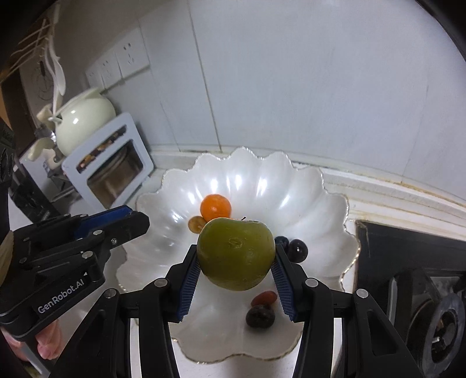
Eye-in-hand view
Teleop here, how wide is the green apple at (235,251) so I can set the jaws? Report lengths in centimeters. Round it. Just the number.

5

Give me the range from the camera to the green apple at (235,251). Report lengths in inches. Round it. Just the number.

4

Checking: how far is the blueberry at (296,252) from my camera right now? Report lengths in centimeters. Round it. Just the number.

19

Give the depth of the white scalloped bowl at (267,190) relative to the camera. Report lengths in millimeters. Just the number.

274

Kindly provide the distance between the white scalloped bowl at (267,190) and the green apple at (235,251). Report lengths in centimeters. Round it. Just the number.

19

